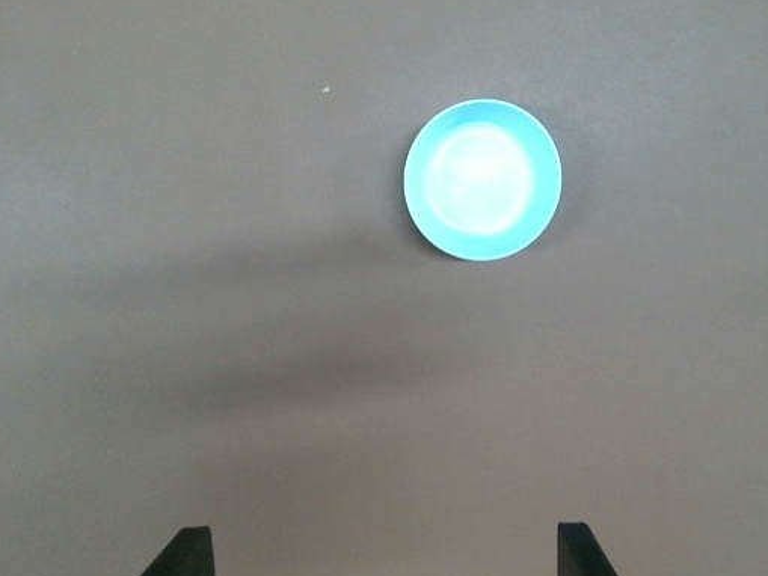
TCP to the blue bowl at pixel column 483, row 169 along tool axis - 33.3cm
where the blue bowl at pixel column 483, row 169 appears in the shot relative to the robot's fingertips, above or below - above
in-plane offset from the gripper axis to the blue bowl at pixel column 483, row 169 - right: 6.2cm, then up: 14.7cm
